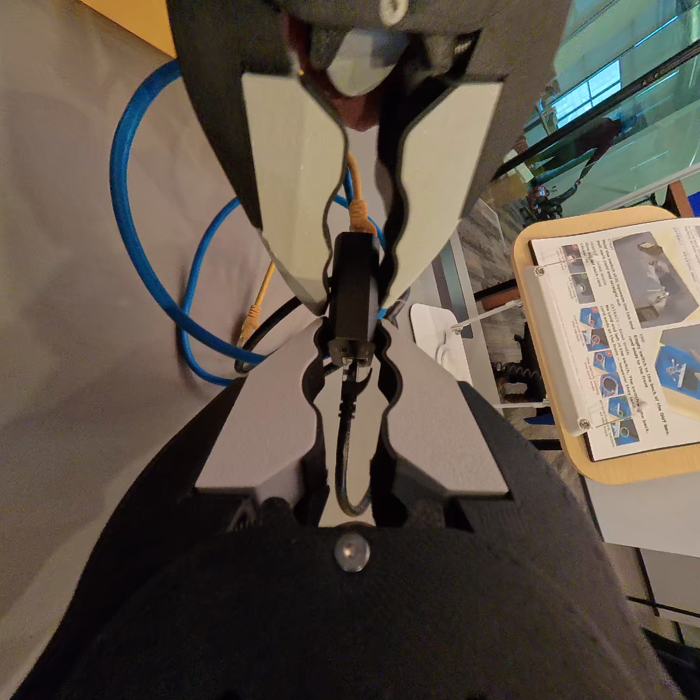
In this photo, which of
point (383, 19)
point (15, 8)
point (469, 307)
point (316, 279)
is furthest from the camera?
point (469, 307)

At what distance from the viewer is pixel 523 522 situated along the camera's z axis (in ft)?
0.190

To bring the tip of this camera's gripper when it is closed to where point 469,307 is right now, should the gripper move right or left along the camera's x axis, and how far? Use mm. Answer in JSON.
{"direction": "right", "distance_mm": 268}

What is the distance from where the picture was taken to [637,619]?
338.8cm

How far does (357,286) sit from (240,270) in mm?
191

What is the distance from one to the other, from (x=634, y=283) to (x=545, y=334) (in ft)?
0.482

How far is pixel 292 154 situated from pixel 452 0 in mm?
49

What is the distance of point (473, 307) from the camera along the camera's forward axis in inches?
26.65

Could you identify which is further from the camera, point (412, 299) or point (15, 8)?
point (412, 299)

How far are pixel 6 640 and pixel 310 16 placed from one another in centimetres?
26.9

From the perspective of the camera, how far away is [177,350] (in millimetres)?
220

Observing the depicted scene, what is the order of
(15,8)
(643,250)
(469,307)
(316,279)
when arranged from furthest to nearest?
(469,307) → (643,250) → (15,8) → (316,279)

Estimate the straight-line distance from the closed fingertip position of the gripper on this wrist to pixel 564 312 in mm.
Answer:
352

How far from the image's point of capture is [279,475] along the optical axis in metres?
0.066

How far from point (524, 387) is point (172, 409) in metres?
3.233

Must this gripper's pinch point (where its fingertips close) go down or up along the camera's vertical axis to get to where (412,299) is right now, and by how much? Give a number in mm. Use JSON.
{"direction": "up", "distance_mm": 70}

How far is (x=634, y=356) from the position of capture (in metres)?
0.368

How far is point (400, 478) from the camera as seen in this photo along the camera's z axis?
7.0cm

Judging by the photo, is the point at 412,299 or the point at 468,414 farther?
the point at 412,299

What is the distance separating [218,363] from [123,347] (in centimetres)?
6.3

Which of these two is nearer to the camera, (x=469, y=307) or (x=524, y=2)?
(x=524, y=2)

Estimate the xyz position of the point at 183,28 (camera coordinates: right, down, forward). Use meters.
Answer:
(-0.037, -0.071, 0.065)

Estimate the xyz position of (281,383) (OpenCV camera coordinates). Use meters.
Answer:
(-0.022, 0.011, 0.092)

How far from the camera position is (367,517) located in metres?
0.308

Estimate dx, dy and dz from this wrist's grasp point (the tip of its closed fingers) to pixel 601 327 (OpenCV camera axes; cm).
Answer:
(32.0, -1.4, 22.1)

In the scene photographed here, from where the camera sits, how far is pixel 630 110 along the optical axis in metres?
4.418

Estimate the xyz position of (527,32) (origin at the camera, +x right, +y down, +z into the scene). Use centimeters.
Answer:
(4.5, -8.1, 7.5)
